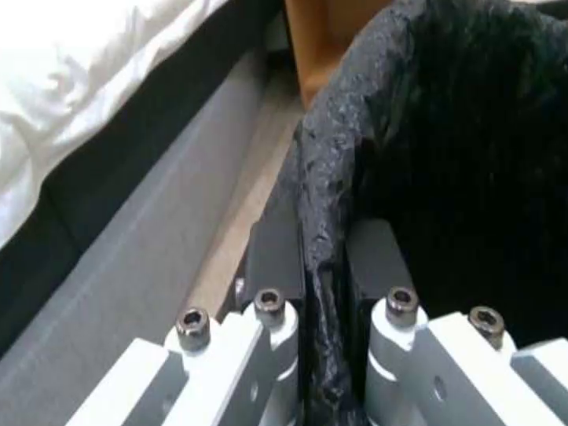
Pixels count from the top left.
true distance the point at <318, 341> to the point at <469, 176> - 0.12 m
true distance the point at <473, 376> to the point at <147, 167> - 0.65 m
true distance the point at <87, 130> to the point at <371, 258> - 0.49 m
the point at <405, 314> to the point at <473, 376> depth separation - 0.02 m
